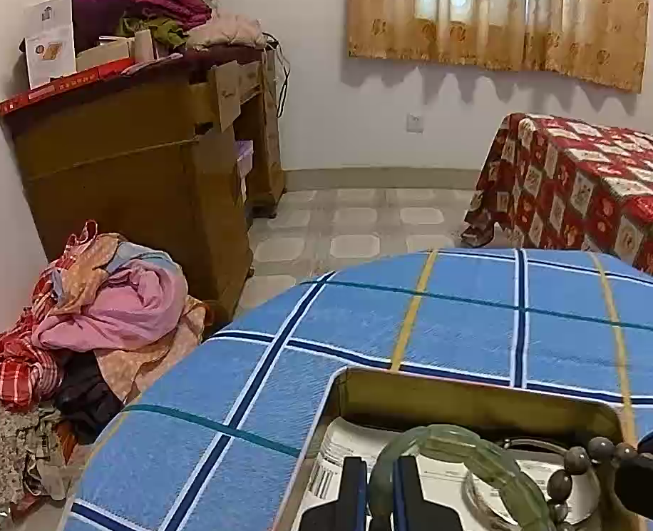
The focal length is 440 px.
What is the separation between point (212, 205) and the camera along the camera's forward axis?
1173 mm

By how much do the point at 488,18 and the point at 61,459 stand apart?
2.26 metres

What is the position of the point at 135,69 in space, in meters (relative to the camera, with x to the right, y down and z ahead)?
(-0.448, -0.476, 0.890)

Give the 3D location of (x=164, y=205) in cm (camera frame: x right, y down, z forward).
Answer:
(-42.2, -16.8, 109.2)

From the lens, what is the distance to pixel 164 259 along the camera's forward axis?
1102mm

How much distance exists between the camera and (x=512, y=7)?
5.455 ft

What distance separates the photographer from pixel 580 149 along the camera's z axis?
0.84 m

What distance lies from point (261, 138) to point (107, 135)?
88.6cm

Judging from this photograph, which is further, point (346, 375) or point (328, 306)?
point (328, 306)

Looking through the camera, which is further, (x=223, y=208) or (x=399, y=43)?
(x=399, y=43)

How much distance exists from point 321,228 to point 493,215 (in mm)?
747

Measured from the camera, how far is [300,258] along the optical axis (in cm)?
167.1

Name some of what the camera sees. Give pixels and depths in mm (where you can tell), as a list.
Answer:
- open tin [485, 397]: 199 mm
- green bangle [520, 494]

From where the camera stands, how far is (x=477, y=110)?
2.02 metres

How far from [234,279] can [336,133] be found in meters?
1.10

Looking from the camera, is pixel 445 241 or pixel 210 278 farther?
pixel 445 241

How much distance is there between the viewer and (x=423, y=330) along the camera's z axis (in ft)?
0.96

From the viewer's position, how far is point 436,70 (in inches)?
76.34
